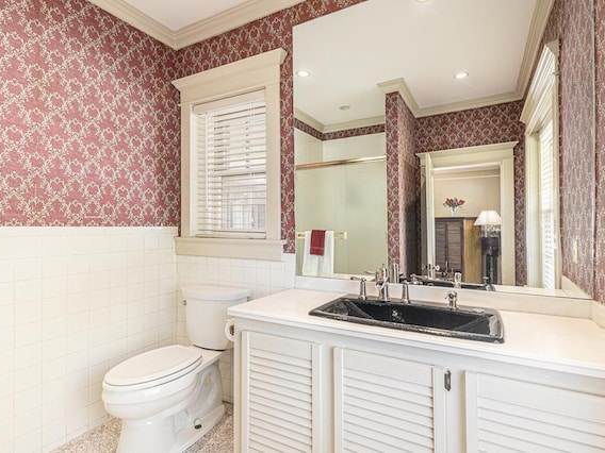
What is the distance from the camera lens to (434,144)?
1.71 meters

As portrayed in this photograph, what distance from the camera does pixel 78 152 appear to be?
6.58 feet

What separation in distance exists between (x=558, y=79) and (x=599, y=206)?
2.04 feet

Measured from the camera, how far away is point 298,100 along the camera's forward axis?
207cm

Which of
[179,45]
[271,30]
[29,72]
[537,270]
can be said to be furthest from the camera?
[179,45]

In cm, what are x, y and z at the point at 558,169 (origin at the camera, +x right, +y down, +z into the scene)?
(115, -26, 142)

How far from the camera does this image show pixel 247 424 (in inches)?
61.4

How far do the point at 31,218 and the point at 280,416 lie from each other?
1655 millimetres

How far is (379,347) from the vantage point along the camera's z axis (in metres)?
1.25

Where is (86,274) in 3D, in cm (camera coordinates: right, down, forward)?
(-132, 30, 205)

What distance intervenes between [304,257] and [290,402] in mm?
863

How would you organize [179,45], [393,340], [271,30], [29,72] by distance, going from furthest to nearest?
[179,45] → [271,30] → [29,72] → [393,340]

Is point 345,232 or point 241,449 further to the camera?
point 345,232

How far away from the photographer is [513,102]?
1527mm

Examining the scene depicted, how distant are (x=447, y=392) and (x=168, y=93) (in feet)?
8.64

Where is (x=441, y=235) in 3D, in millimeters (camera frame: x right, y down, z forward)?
(722, 47, 1666)

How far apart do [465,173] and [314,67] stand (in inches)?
43.8

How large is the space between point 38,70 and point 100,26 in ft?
1.73

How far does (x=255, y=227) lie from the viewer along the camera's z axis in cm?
229

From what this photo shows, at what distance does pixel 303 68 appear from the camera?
2052 mm

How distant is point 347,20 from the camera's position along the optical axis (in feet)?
6.08

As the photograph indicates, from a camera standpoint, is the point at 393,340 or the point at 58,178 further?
the point at 58,178

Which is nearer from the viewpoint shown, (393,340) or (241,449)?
(393,340)
